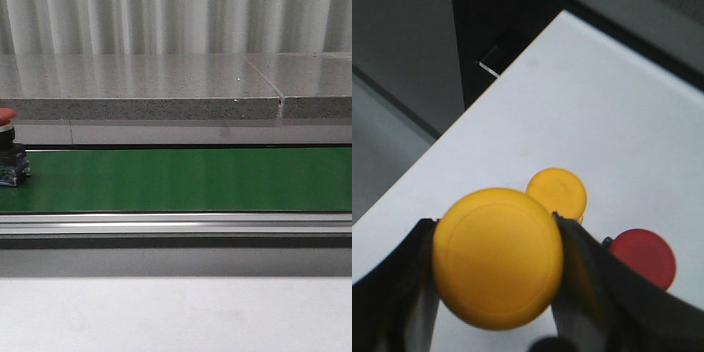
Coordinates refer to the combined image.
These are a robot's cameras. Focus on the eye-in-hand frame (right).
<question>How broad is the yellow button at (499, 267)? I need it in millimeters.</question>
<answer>38 millimeters</answer>
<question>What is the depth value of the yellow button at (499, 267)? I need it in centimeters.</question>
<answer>10.2 centimeters</answer>
